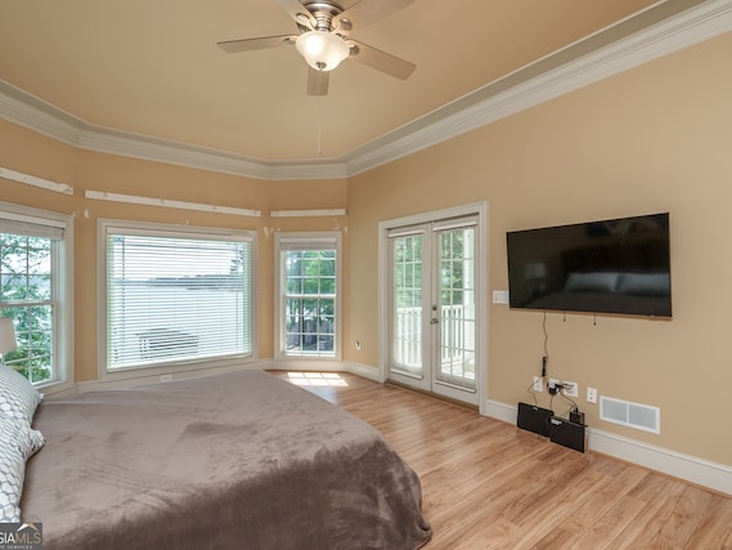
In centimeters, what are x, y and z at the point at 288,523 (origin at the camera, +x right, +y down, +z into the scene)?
(-30, 95, 146)

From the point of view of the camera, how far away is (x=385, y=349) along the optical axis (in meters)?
4.78

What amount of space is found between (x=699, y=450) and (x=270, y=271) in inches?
187

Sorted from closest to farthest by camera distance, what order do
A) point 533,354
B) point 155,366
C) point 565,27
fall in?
point 565,27
point 533,354
point 155,366

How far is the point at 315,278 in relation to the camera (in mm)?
5367

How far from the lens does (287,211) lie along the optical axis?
5326 millimetres

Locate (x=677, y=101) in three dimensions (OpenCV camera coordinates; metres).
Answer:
(2.03, -1.13, 2.44)

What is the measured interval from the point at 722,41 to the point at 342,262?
4100 millimetres

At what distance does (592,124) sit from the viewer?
2845mm

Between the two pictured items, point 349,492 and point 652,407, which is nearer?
point 349,492

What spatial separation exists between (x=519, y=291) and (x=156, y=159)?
437 centimetres

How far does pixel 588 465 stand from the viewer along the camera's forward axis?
2.60 m

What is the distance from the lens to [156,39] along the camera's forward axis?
2589 millimetres

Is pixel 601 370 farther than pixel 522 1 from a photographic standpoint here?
Yes

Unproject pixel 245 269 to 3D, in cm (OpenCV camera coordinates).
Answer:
(-167, -7, 525)

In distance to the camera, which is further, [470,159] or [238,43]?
[470,159]

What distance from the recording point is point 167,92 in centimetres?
329

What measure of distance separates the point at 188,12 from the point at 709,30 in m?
3.20

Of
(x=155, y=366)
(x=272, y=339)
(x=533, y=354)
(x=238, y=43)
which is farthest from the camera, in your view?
(x=272, y=339)

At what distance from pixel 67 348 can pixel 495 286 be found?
4.35 m

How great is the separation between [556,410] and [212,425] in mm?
2604

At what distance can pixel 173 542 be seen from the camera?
1230 mm

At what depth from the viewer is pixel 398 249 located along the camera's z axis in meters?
4.71
